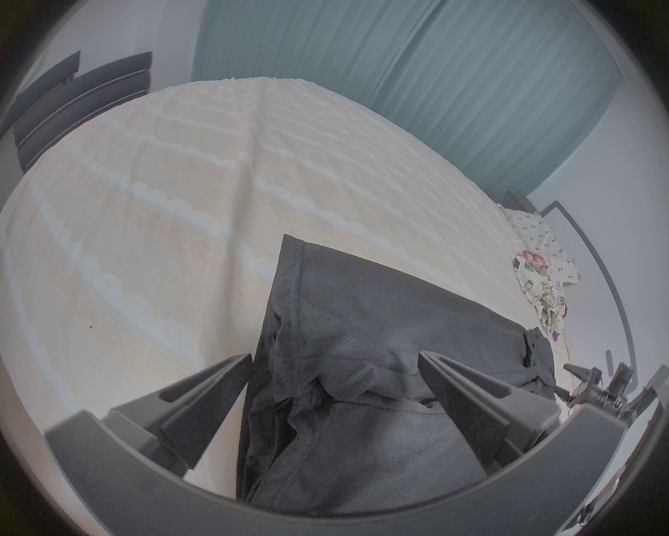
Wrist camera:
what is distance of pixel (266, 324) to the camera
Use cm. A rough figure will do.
About 10 centimetres from the camera.

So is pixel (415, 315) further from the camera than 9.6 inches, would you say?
No

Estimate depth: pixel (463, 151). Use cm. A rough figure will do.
It's roughly 109 centimetres from the lens.

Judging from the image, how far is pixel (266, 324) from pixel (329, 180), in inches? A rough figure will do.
It's about 7 inches.

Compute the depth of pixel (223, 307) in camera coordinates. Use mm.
I'd say 93 millimetres.

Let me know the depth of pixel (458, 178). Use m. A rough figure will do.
Depth: 0.69 metres.

